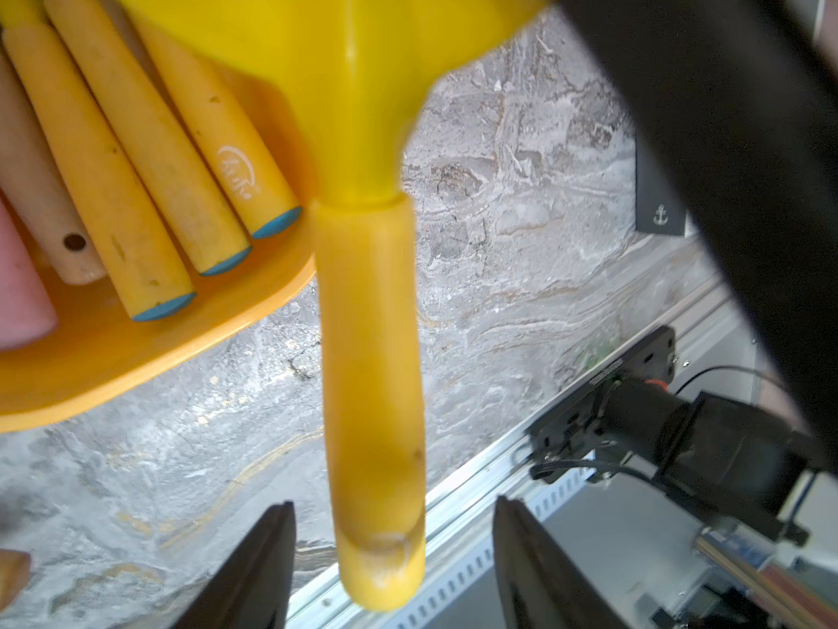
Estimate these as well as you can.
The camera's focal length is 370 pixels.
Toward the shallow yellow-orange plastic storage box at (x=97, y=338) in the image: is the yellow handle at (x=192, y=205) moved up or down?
down
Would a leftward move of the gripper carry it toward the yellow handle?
yes
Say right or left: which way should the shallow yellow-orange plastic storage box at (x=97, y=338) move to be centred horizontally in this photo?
right
